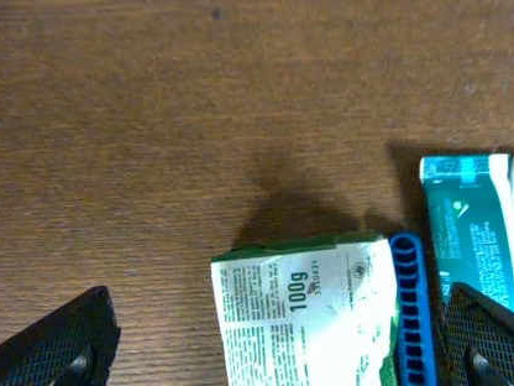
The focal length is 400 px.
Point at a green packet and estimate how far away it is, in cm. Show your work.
Location: (304, 292)
Endpoints: (216, 309), (396, 309)
Apparent size = 396 − 216 = 180 px
Real size ≈ 5.4 cm
Distance = focal length × real size ÷ apparent size = 400 × 5.4 ÷ 180 = 12.0 cm
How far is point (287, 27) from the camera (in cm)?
15.9
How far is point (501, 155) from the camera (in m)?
0.145
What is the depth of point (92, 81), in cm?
16.0
